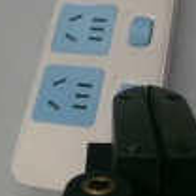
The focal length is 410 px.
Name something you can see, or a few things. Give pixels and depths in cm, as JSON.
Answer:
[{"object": "power strip", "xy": [100, 63], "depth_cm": 22.2}]

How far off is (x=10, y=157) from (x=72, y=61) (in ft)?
0.222

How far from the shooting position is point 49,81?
0.222 m

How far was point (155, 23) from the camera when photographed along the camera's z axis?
22.6 cm

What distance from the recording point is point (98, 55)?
0.224 metres

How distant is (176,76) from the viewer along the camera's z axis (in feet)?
0.794

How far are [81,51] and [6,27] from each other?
0.266 feet

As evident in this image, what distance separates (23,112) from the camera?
0.251 m

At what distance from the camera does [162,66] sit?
0.214 m

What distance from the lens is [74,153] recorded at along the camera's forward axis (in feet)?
0.665

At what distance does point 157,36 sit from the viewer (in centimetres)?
22.2

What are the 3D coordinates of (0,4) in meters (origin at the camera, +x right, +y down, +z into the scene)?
(-0.069, -0.067, 0.292)

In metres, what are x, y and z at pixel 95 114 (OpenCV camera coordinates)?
(-0.001, 0.008, 0.210)

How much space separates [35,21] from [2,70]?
0.134 feet

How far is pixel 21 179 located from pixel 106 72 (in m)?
0.070
